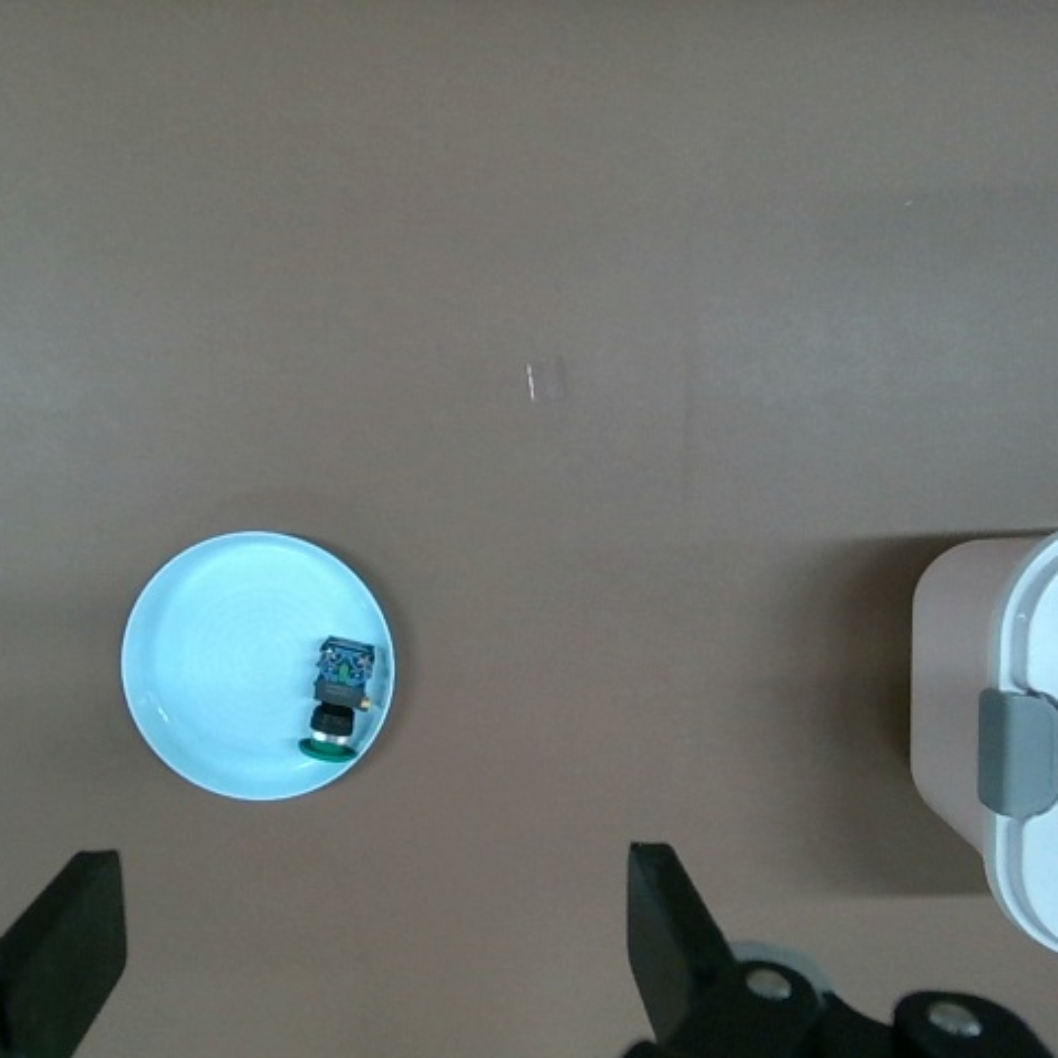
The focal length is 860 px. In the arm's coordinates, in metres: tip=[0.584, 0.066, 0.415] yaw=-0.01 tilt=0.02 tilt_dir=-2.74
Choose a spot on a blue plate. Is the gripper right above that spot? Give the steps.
Blue plate: pixel (234, 618)
Where the gripper would land: (434, 569)
Offset right in the image ≈ -0.138 m
Offset up in the image ≈ -0.031 m
Image right, in the arm's axes = (cos(yaw), sin(yaw)) = (cos(-0.01), sin(-0.01)) = (1.000, -0.010)
Image up, in the arm's axes = (-sin(yaw), cos(yaw)) = (0.010, 1.000)
Move = offset right * image right + offset up * image up = -0.138 * (1.000, -0.010) + (-0.031) * (0.010, 1.000) = (-0.138, -0.030) m
New position = tip + move = (0.584, 0.066) + (-0.138, -0.030) = (0.446, 0.036) m
Length of the move = sqrt((-0.138)^2 + (-0.030)^2) = 0.141 m
Lined up (within 0.02 m)? 0.141 >= 0.02, so no
